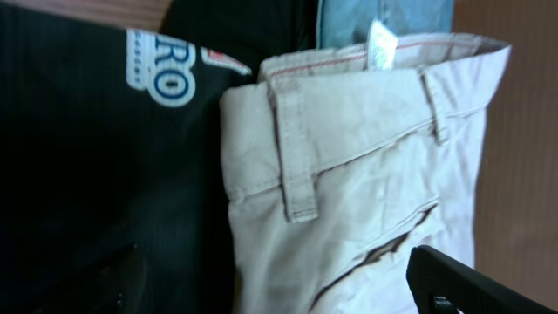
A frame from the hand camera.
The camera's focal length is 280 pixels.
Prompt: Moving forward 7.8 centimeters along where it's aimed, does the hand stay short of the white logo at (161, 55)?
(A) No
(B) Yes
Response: (A)

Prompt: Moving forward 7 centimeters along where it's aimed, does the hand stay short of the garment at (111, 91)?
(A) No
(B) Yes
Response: (A)

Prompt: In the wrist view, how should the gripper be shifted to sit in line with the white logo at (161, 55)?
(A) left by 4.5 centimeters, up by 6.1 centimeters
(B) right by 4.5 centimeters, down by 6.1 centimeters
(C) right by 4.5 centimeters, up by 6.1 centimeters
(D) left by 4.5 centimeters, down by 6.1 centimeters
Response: (A)

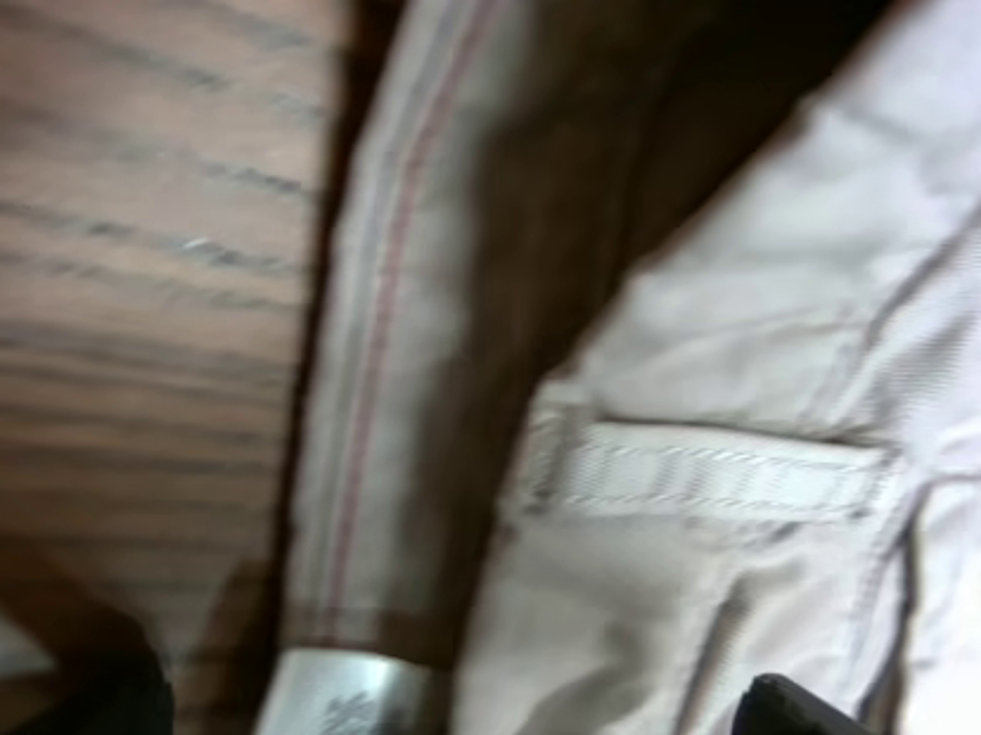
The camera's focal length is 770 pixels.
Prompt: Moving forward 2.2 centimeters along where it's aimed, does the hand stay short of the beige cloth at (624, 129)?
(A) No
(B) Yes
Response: (B)

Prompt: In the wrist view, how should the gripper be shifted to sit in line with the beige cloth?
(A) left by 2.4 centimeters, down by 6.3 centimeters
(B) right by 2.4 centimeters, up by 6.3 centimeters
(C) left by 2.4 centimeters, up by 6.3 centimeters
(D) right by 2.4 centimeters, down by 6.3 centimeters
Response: (B)

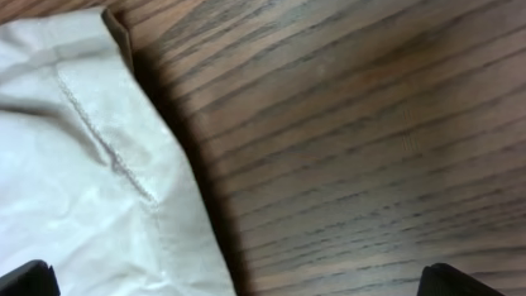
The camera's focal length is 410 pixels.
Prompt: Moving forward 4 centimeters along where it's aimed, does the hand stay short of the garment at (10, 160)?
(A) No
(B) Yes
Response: (B)

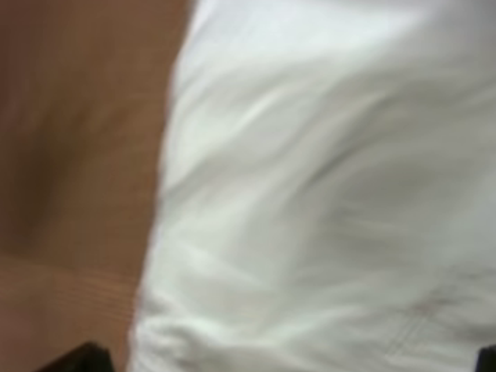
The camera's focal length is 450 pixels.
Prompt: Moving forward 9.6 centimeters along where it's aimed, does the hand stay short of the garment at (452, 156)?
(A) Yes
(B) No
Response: (A)

